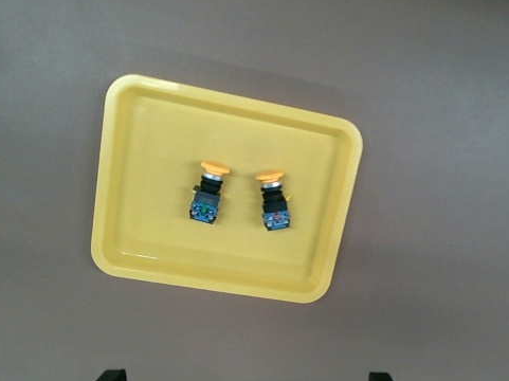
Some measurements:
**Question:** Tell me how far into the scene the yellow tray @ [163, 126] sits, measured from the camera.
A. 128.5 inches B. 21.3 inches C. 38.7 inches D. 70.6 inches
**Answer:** B

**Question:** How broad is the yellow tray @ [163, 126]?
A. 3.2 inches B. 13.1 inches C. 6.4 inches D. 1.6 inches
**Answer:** B

